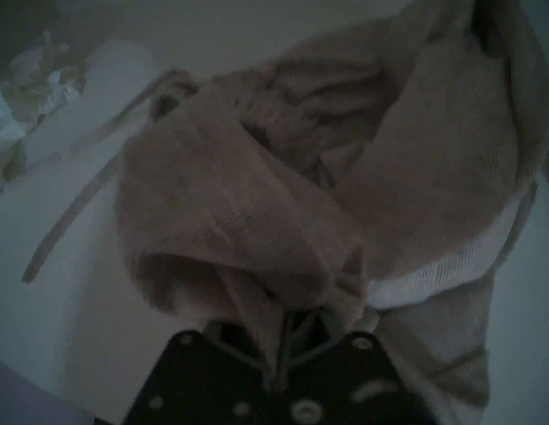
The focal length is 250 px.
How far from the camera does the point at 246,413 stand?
0.049 metres

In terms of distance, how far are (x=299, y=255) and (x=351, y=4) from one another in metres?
0.419

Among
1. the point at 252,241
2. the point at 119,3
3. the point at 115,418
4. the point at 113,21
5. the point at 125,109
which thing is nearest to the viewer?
the point at 252,241

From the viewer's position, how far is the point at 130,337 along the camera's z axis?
133 mm

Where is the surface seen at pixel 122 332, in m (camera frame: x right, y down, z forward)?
(-0.090, 0.071, 0.134)

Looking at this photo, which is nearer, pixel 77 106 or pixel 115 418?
pixel 115 418

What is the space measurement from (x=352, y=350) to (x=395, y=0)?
0.451 metres

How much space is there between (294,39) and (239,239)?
0.932ft

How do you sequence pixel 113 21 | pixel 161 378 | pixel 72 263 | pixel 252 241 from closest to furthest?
1. pixel 161 378
2. pixel 252 241
3. pixel 72 263
4. pixel 113 21

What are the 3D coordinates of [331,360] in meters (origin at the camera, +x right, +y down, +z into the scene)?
(0.016, 0.041, 0.065)

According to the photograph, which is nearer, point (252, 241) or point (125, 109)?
point (252, 241)

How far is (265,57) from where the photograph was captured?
25.4 cm

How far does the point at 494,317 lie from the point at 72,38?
0.584 m

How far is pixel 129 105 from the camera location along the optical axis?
219mm

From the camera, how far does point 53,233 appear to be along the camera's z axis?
16.0cm

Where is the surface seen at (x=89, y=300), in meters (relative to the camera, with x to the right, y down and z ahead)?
(-0.117, 0.055, 0.141)

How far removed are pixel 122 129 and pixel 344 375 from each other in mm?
240

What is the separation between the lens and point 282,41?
27.1cm

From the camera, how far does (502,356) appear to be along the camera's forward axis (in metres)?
0.127

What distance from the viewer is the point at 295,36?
278 mm

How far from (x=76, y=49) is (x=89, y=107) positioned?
0.164 metres

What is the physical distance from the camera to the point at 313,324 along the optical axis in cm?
8.8

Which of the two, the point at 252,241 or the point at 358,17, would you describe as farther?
the point at 358,17
